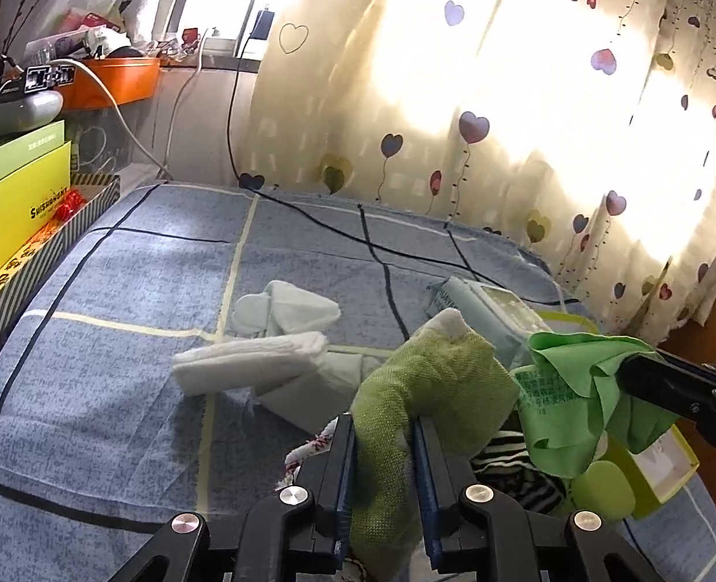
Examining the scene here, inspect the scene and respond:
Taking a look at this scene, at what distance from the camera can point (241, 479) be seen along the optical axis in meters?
0.179

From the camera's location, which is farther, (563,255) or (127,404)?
(563,255)

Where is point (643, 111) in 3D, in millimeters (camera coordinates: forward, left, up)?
(565, -660, 462)

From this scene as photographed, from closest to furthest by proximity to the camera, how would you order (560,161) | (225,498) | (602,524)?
(602,524)
(225,498)
(560,161)

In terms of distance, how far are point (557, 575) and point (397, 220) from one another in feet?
1.881

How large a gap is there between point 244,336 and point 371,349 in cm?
11.0

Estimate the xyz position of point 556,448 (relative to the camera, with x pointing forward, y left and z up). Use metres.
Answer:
(0.122, -0.083, -0.064)

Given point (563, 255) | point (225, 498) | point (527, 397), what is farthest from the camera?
point (563, 255)

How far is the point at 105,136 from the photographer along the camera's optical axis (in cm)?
45.1

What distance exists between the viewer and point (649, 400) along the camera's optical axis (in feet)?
0.352

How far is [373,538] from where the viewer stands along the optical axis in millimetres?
85

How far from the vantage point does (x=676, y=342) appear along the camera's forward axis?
0.786 metres

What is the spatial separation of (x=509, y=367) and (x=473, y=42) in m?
0.596

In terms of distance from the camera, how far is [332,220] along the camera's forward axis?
1.729ft

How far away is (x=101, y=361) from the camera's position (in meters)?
0.209

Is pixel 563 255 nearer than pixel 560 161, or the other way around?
pixel 560 161

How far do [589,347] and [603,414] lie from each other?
30 mm

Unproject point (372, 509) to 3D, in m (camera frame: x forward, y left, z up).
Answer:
(0.090, -0.003, -0.064)

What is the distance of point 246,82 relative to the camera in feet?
1.747

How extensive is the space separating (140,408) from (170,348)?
0.199ft

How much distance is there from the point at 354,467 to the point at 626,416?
0.128 metres

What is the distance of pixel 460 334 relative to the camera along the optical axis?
0.446 ft
